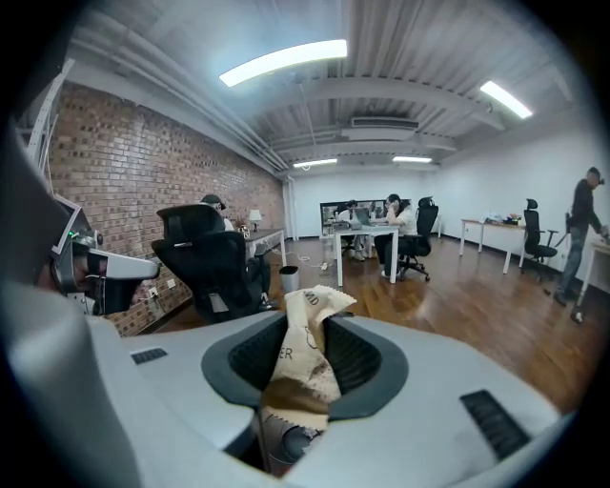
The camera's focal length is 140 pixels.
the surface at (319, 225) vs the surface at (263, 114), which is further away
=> the surface at (319, 225)
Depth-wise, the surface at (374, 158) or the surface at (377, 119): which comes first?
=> the surface at (377, 119)
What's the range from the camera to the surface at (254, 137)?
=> roughly 227 cm
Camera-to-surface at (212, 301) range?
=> roughly 72 cm
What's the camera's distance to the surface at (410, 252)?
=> roughly 160 cm
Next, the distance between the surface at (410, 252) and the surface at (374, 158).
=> roughly 384 cm
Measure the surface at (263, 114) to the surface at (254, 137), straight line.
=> roughly 46 cm
